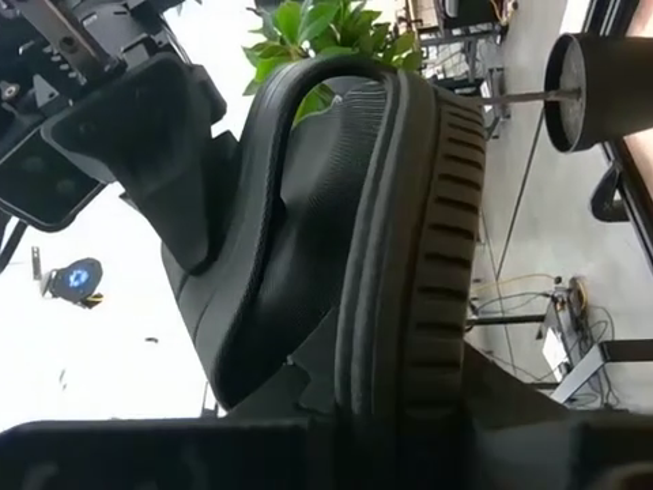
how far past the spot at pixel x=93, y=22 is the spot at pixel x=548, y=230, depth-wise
316.7 cm

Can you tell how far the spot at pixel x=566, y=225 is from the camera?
301.4 cm

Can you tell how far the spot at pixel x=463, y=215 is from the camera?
7.6 cm

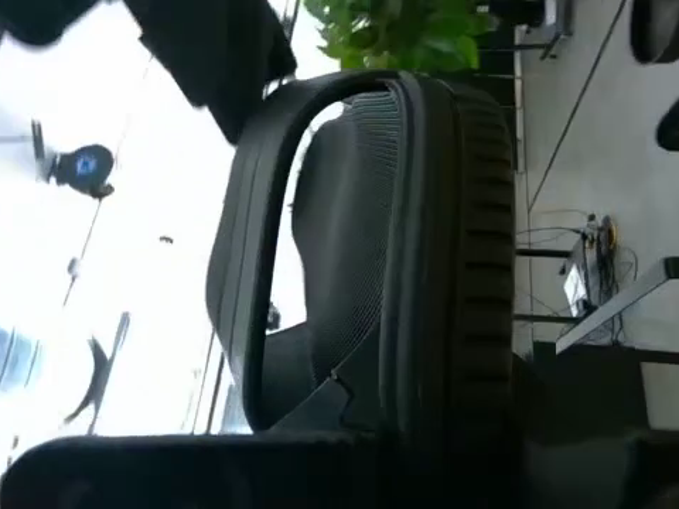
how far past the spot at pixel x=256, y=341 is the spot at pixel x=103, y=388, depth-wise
230.6 cm

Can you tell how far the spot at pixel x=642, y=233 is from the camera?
240.2 cm

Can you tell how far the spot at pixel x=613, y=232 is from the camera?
276.4 cm

